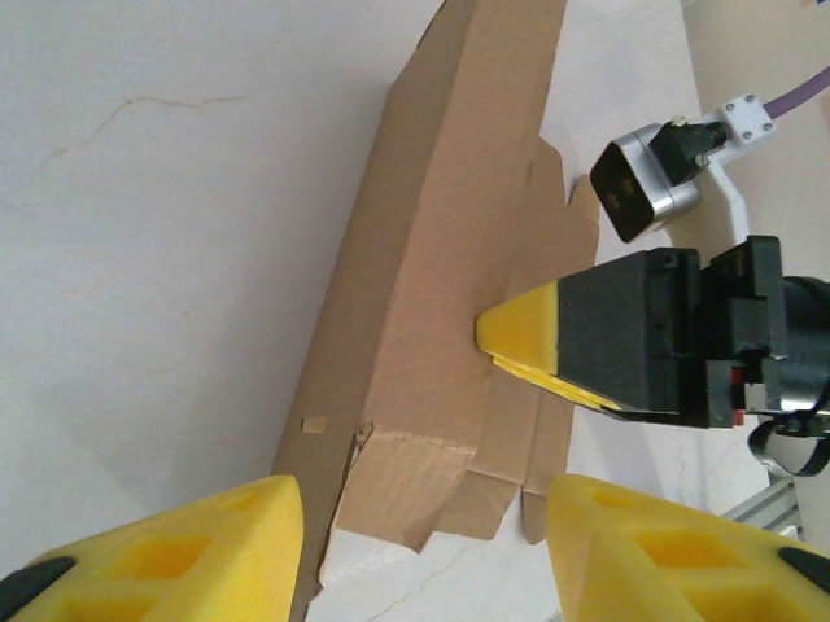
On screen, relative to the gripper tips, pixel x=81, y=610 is lower.
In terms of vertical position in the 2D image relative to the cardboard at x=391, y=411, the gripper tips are further down.
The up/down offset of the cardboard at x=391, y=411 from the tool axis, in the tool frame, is 44 mm down.
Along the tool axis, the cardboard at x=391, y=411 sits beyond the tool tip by 85 mm.
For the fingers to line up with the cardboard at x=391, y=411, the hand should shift 11 mm to the left.
